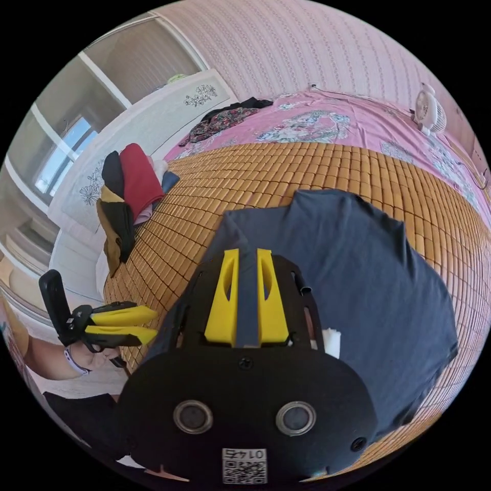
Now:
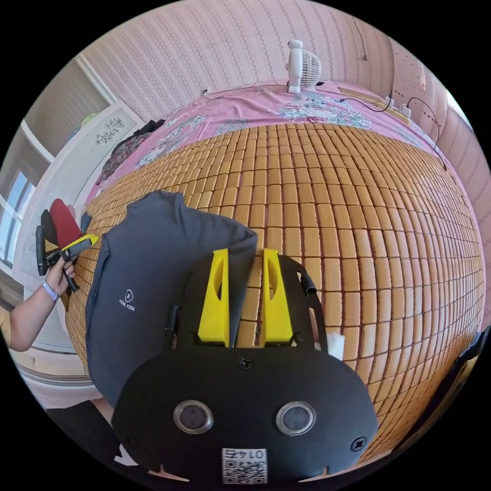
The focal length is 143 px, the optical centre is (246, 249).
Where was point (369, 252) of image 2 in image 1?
out of view
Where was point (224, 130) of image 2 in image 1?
[391, 152]
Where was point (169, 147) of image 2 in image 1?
[316, 134]
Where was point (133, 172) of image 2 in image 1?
[257, 144]
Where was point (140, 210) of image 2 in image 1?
[324, 207]
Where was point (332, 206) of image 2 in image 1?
out of view
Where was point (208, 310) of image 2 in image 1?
moved
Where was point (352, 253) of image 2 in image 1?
out of view
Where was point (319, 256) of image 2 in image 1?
out of view
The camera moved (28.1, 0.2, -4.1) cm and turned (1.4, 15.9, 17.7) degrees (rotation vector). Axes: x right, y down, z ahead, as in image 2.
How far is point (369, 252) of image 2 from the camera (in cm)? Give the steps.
Same point in image 1: out of view, so can't triangulate
Estimated depth: about 13.0 cm
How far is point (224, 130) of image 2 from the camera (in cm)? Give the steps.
Same point in image 1: (391, 152)
Lens distortion: too large to triangulate
Estimated depth: about 31.8 cm
